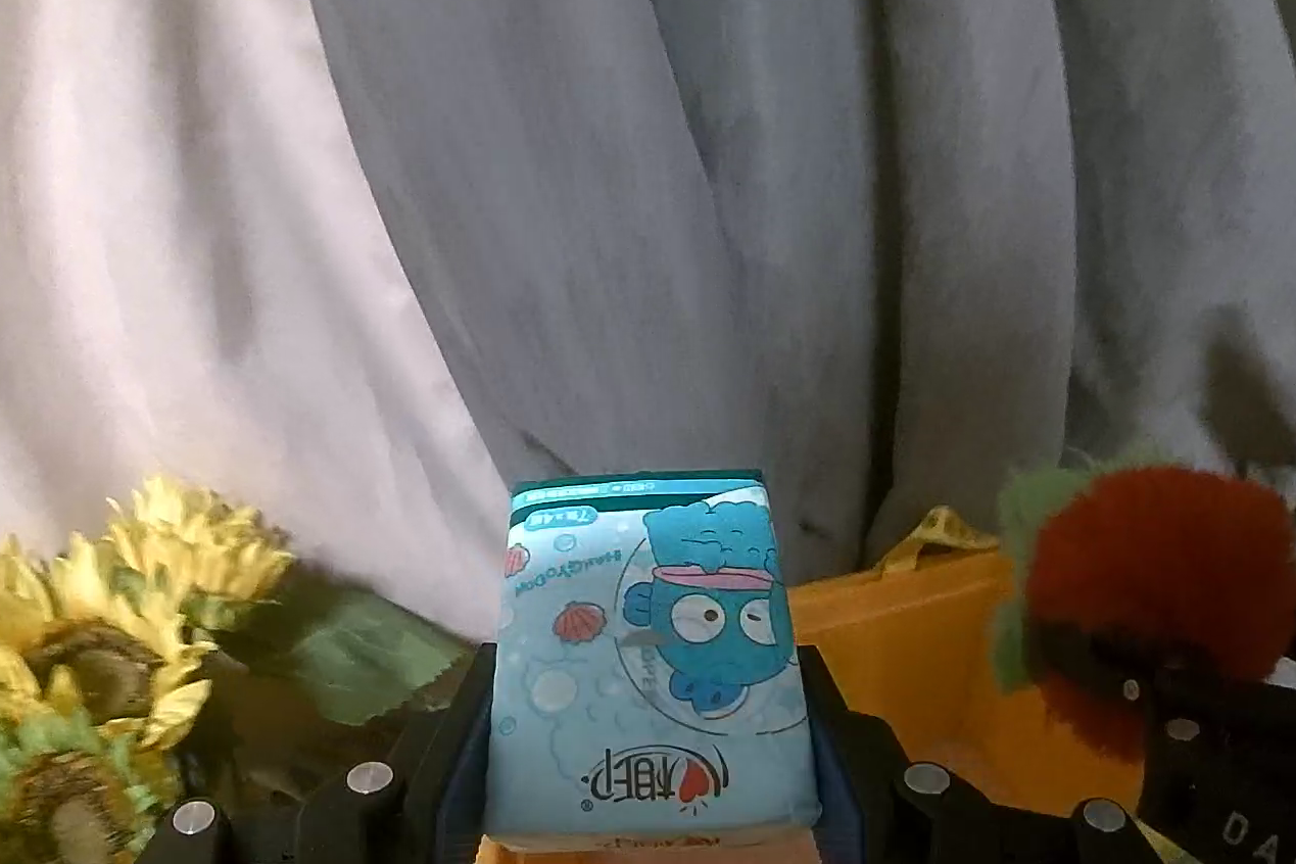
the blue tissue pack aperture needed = 5 centimetres
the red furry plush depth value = 10 centimetres
